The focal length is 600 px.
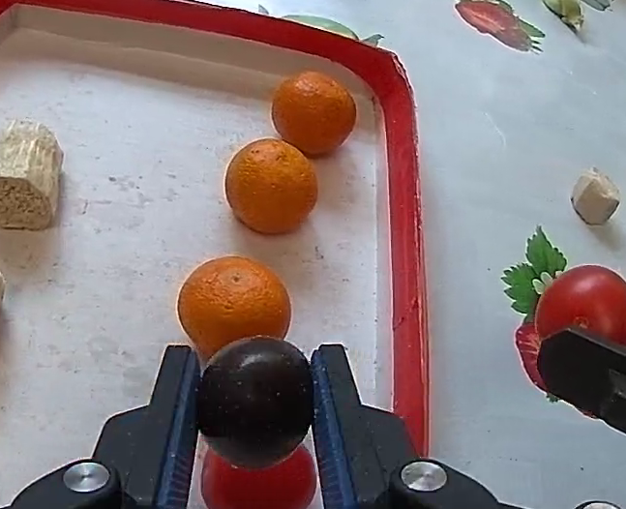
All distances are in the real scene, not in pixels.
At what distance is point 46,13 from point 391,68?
0.173 metres

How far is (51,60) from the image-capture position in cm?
25.5

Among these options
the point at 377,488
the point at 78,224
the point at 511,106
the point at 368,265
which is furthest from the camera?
the point at 511,106

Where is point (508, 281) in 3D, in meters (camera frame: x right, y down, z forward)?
(0.086, 0.013, 0.254)

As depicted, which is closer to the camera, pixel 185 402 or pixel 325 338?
pixel 185 402

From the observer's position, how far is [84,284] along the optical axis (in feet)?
0.649

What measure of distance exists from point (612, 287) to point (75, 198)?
189mm

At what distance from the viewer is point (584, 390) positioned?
0.136m

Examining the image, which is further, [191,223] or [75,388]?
[191,223]

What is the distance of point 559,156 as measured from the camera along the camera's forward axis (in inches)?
12.55

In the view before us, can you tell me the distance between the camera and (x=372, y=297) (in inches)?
9.00

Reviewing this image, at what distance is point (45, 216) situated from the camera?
199 mm

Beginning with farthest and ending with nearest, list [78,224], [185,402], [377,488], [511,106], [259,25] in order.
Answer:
[511,106]
[259,25]
[78,224]
[185,402]
[377,488]

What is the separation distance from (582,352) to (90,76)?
0.234 metres

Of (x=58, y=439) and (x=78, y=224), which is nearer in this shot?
(x=58, y=439)

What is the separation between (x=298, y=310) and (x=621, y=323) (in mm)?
114

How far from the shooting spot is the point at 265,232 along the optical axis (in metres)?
0.231

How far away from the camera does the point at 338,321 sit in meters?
0.218

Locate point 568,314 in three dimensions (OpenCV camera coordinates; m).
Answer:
(0.069, 0.017, 0.149)

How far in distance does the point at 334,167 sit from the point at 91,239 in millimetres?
110

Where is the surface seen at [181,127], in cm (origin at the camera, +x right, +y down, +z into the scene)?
(-5.7, -5.5, 25.1)

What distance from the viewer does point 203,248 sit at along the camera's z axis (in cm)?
22.0

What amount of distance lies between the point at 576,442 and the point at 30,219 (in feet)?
0.746
